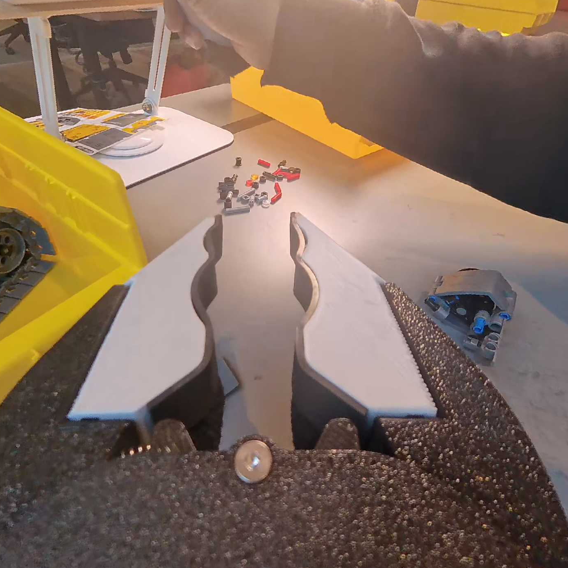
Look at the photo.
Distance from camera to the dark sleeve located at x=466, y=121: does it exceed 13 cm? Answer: yep
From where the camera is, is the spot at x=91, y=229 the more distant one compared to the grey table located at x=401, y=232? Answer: nope
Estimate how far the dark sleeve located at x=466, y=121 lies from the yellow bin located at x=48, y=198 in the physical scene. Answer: Straight-line distance, the yellow bin located at x=48, y=198 to the dark sleeve located at x=466, y=121: 28.8 cm.
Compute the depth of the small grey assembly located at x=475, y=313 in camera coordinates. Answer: The estimated depth of the small grey assembly located at x=475, y=313 from the camera is 23.0 cm.
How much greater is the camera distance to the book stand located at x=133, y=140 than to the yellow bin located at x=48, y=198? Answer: The depth offset of the book stand located at x=133, y=140 relative to the yellow bin located at x=48, y=198 is 16.8 cm.
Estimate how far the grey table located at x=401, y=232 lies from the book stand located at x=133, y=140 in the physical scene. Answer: Between the book stand located at x=133, y=140 and the grey table located at x=401, y=232, the distance is 31.6 cm.
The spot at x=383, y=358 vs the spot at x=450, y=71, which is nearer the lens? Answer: Between the spot at x=383, y=358 and the spot at x=450, y=71, the one that comes first in depth is the spot at x=383, y=358.
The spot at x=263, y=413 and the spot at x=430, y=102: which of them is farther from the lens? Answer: Between the spot at x=430, y=102 and the spot at x=263, y=413, the one that lies farther from the camera is the spot at x=430, y=102.
